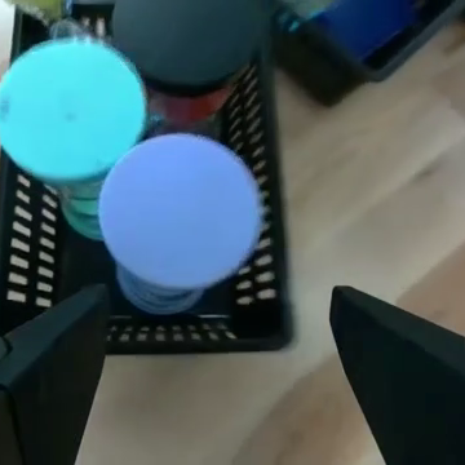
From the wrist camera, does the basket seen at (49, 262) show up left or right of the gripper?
left

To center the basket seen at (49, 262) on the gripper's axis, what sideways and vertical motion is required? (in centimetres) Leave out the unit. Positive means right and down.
(-7.3, 2.5)

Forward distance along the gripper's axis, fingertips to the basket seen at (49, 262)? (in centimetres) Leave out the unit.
8.8

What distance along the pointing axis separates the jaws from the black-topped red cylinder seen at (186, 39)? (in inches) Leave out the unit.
1.7

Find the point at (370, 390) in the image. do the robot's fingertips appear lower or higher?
higher

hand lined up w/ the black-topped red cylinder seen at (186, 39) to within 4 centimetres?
no

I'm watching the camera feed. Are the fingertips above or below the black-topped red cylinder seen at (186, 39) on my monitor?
below

